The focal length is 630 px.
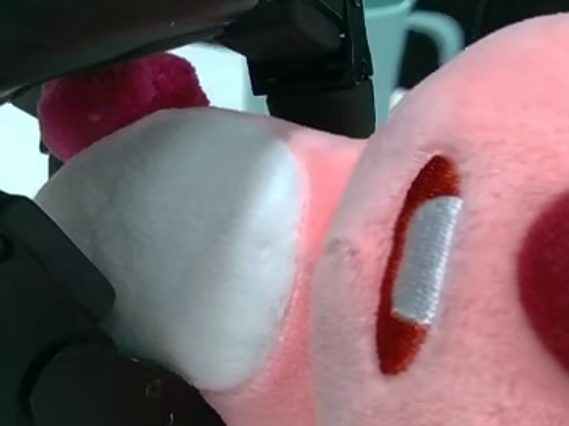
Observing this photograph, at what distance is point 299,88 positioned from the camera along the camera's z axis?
0.142 meters

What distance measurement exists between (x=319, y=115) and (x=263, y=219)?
2.10 inches

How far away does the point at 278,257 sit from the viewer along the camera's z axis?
0.095 metres

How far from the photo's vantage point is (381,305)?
0.255 ft

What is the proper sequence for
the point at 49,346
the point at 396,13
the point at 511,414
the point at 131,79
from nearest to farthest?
1. the point at 511,414
2. the point at 49,346
3. the point at 131,79
4. the point at 396,13

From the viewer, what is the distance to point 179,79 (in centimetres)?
12.9

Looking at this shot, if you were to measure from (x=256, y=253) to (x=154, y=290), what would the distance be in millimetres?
19

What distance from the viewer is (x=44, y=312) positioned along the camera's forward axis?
89 mm

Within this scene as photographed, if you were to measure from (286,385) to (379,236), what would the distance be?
0.093 feet

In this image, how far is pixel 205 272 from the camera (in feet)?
0.320

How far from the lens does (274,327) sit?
93 millimetres

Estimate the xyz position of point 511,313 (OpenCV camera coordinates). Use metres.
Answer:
(0.024, 0.011, 0.068)

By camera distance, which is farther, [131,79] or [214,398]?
[131,79]

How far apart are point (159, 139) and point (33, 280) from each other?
0.036 metres

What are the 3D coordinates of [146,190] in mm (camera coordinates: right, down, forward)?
(-24, -4, 106)

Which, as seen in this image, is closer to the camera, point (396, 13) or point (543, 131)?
point (543, 131)

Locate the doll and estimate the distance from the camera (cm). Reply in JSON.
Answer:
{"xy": [547, 313], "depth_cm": 6.6}

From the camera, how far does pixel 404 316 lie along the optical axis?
0.247 ft
